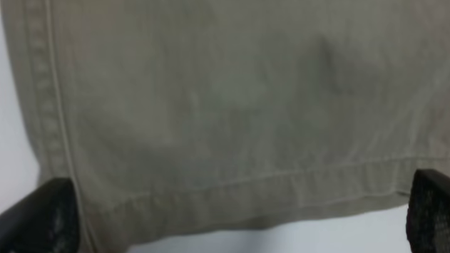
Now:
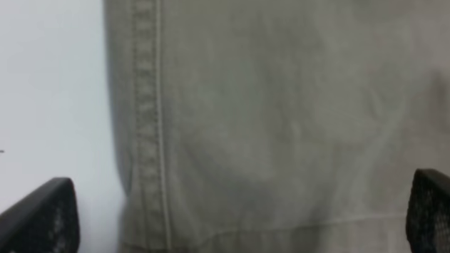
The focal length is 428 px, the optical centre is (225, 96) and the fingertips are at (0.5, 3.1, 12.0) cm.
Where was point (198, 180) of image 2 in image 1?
[103, 151]
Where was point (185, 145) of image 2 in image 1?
[86, 119]
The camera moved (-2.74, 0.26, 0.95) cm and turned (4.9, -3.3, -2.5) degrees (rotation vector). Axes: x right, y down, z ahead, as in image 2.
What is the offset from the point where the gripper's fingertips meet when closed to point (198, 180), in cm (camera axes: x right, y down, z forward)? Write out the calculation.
In image 1: (103, 151)
Lens distortion: small
With the camera's turn undone = (103, 151) rotated by (-4.9, 3.3, 2.5) degrees = (125, 183)
Disparity in x = 125 − 198 = -73 px
Pixels from centre = 125 − 225 = -100 px
Depth = (focal length × move right − pixels from centre × move ahead) / disparity = (428 × (-2.74) − (-100) × 0.95) / (-73) = (-1172.72 − (-95)) / (-73) = -1077.72 / (-73) = 14.8 cm
Right of the camera = (x − centre x) × depth / focal length = (198 − 225) × 14.8 / 428 = -0.9 cm
Down from the camera = (y − centre y) × depth / focal length = (180 − 96) × 14.8 / 428 = 2.9 cm
Offset = (right, down, depth) − fingertips = (-0.9, 2.9, 14.8) − (0.5, 3.1, 12.0) = (-1.4, -0.2, 2.8) cm
Between the fingers? no
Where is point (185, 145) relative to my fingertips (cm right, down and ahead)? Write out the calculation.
In image 1: (86, 119)
Lens distortion: small
With the camera's turn undone = (86, 119) rotated by (-4.9, 3.3, 2.5) degrees = (110, 150)
Disparity in x = 110 − 185 = -75 px
Pixels from centre = 110 − 225 = -115 px
Depth = (focal length × move right − pixels from centre × move ahead) / disparity = (428 × (-2.74) − (-115) × 0.95) / (-75) = (-1172.72 − (-109.25)) / (-75) = -1063.47 / (-75) = 14.2 cm
Right of the camera = (x − centre x) × depth / focal length = (185 − 225) × 14.2 / 428 = -1.3 cm
Down from the camera = (y − centre y) × depth / focal length = (145 − 96) × 14.2 / 428 = 1.6 cm
Offset = (right, down, depth) − fingertips = (-1.3, 1.6, 14.2) − (0.5, 3.1, 12.0) = (-1.8, -1.5, 2.2) cm
Between the fingers? no
